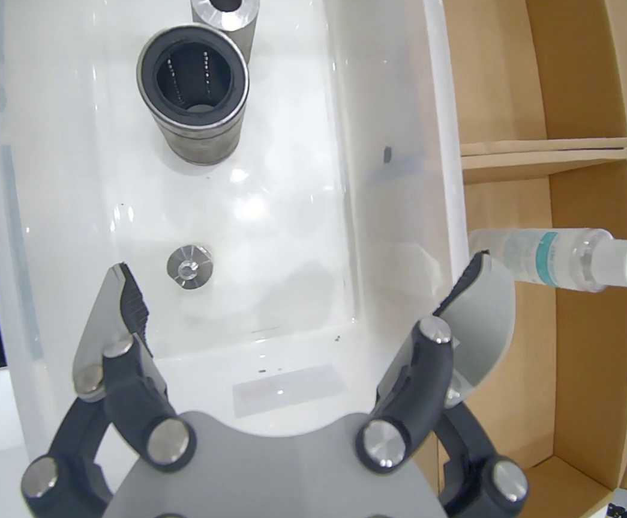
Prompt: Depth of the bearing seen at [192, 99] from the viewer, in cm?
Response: 17.3

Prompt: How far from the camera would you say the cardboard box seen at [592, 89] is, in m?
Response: 0.239

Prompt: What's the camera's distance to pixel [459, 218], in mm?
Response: 140

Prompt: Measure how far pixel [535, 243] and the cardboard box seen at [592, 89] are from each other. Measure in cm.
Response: 16.9

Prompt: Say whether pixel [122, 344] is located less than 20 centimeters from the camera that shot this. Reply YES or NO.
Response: YES

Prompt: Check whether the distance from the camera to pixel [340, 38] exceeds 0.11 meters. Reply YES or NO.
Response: YES

